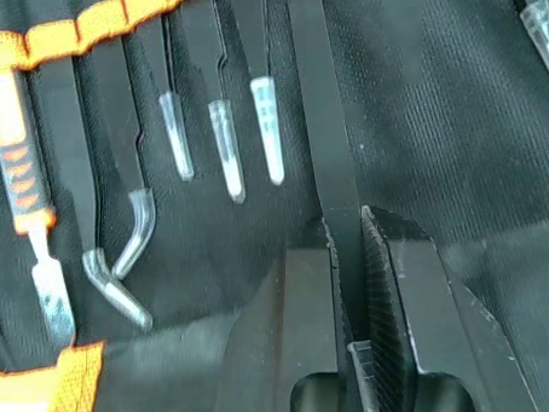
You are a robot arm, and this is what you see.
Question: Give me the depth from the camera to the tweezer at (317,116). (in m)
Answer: Maybe 0.113m.

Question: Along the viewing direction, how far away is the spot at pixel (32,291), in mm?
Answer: That's 124mm.

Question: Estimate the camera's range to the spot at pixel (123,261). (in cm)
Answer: Approximately 12.2cm.

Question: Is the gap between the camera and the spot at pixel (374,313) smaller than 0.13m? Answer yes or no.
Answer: Yes

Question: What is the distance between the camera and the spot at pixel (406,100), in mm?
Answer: 108mm, roughly.

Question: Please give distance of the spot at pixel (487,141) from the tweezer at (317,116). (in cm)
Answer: That's roughly 3.9cm.

